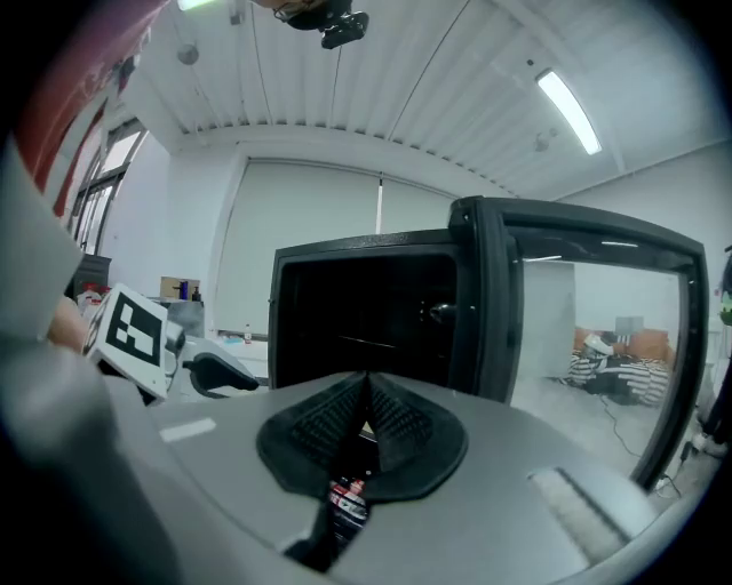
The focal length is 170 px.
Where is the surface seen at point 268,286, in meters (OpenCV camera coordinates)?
(-1.066, -0.004, 1.676)

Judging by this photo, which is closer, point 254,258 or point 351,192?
point 254,258

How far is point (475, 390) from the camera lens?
0.108 meters

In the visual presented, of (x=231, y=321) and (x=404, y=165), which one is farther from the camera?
(x=404, y=165)

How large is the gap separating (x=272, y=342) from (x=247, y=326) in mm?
1688

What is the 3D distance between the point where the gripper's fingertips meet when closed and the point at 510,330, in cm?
11.7

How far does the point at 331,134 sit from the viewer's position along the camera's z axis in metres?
1.616

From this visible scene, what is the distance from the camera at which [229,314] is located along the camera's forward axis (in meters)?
1.544

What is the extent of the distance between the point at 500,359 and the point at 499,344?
0.038ft

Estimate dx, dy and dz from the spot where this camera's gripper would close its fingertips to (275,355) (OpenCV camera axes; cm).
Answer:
(-18.6, 9.0, 20.9)

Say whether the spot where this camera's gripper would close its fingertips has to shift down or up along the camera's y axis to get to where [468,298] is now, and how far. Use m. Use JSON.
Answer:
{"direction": "up", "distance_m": 0.040}

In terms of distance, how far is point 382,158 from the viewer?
1.845 metres

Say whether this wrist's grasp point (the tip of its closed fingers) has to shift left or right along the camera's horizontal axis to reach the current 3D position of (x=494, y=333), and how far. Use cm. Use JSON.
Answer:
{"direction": "right", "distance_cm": 9.8}

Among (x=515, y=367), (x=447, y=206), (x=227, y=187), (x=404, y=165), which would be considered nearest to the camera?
(x=515, y=367)

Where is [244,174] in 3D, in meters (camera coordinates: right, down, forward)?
(-1.516, -1.369, 1.604)

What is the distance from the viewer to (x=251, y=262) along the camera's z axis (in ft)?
5.350

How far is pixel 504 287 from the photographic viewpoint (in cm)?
10.7

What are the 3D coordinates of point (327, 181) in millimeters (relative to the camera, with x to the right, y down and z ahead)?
(-500, -1284, 1876)

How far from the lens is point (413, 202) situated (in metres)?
2.190

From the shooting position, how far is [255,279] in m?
1.639

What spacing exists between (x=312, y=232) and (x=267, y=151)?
1.238 metres

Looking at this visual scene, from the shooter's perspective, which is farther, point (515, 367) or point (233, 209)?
point (233, 209)

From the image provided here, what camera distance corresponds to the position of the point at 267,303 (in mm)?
1663

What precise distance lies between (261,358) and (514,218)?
1.958 meters

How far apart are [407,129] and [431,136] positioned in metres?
0.319

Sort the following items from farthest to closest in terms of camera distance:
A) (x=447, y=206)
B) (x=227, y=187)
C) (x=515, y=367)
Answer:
1. (x=447, y=206)
2. (x=227, y=187)
3. (x=515, y=367)

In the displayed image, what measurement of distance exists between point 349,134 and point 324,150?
37.1cm
